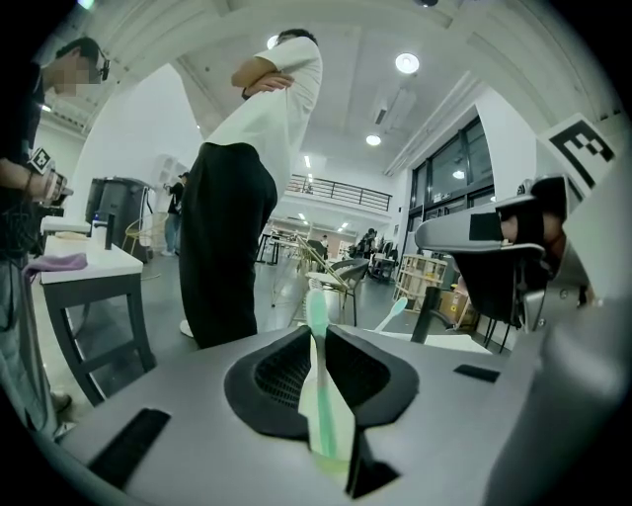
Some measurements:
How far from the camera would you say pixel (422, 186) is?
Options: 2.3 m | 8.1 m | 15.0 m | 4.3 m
4.3 m

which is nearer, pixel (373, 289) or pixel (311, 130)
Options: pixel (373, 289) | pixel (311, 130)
pixel (373, 289)

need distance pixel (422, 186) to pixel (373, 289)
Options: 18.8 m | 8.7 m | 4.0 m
4.0 m

